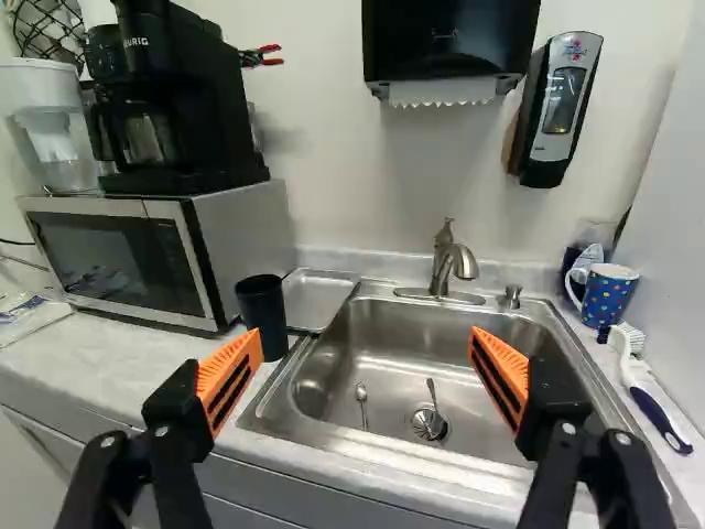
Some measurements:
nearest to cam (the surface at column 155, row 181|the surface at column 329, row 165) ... The surface at column 155, row 181.
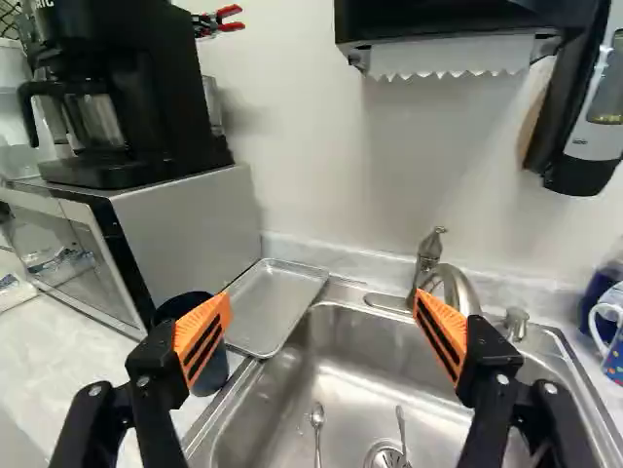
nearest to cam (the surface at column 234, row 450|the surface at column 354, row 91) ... The surface at column 234, row 450.
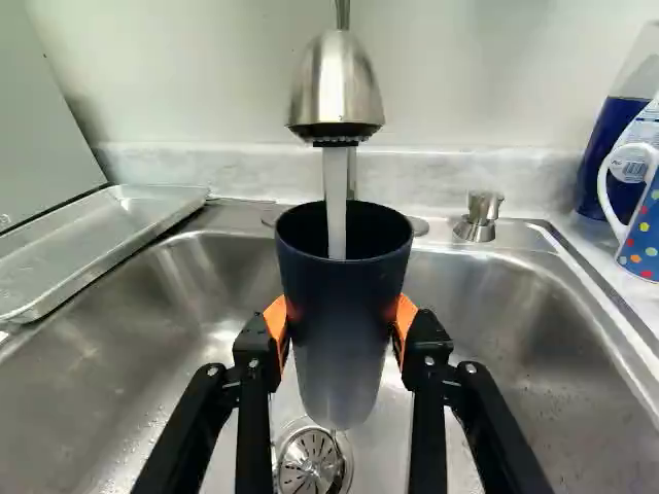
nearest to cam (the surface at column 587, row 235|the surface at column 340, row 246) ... The surface at column 340, row 246.
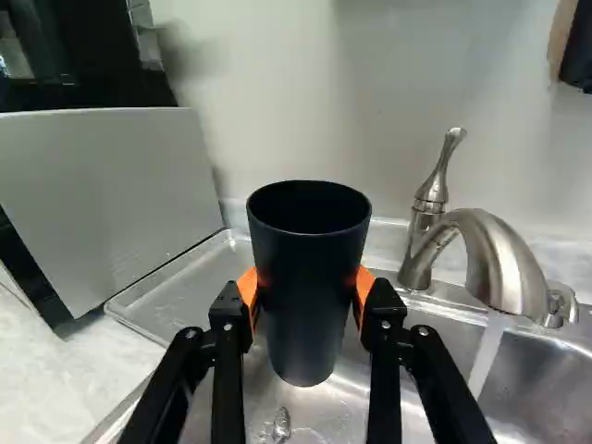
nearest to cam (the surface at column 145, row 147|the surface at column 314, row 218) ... The surface at column 314, row 218.
